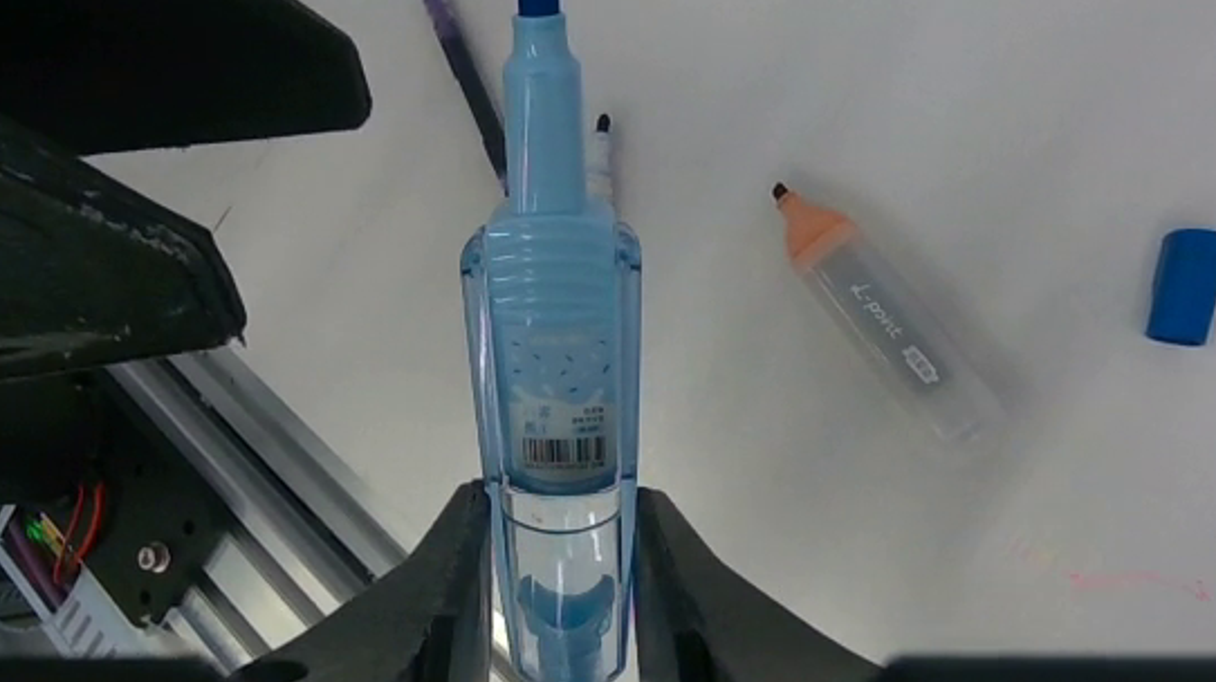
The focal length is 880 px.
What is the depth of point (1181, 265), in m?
0.24
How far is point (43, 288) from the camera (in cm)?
8.9
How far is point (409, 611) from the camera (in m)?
0.09
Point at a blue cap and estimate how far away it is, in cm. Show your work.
Pixel: (1192, 252)
Endpoints: (1173, 342), (1201, 229)
Size in the image = √((1201 - 1173)² + (342 - 229)²) = 116 px
Actual size ≈ 3.2 cm
Distance = focal length × actual size / size in the image = 880 × 3.2 / 116 = 24.3 cm
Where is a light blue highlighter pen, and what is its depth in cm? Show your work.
Pixel: (555, 263)
Endpoints: (467, 330), (638, 330)
Size in the image = 638 - 467 = 171 px
Actual size ≈ 2.6 cm
Distance = focal length × actual size / size in the image = 880 × 2.6 / 171 = 13.4 cm
